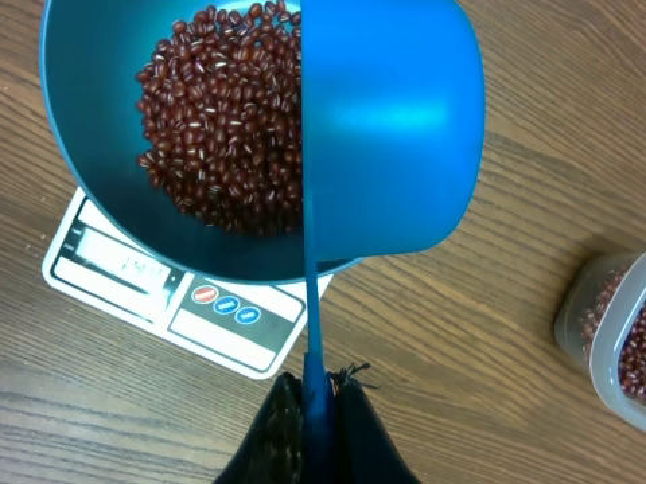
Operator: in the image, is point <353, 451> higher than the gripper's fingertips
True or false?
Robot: false
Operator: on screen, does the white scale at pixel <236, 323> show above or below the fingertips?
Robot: above
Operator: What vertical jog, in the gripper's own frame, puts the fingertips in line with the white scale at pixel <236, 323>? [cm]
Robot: down by 8.8 cm
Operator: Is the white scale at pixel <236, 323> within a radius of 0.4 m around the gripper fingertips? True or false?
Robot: true
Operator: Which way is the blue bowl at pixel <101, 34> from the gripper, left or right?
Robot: left
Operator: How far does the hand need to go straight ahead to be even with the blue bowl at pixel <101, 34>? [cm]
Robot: 13.6 cm
